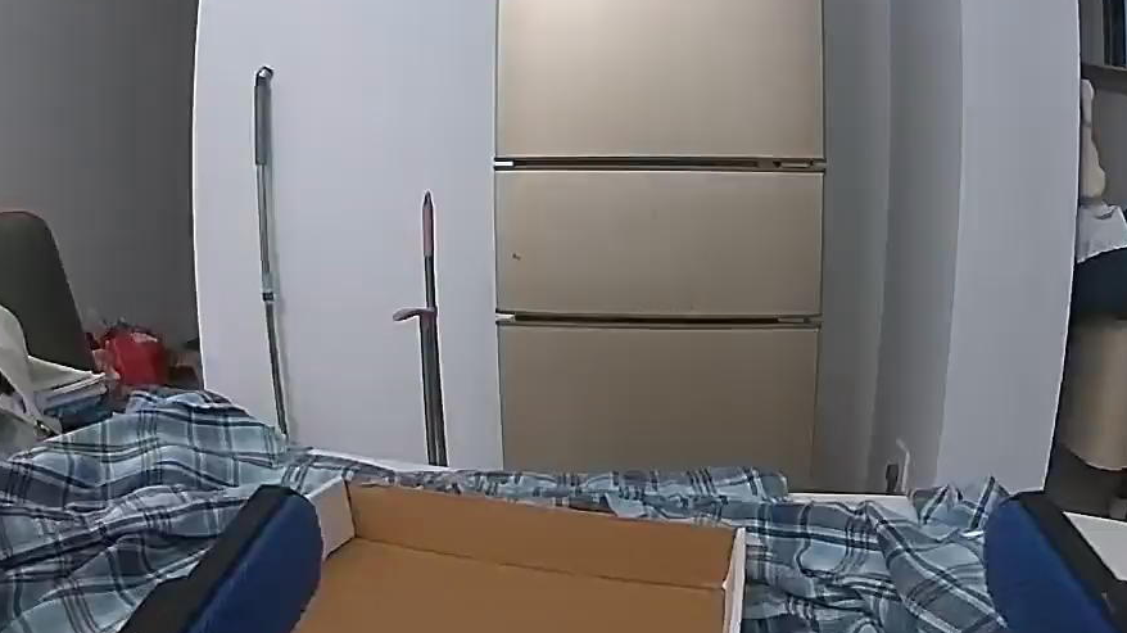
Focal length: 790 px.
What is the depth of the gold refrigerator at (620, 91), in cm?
124.1
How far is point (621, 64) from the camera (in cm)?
119.6
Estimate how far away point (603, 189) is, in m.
1.223
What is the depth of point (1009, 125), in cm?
125.9
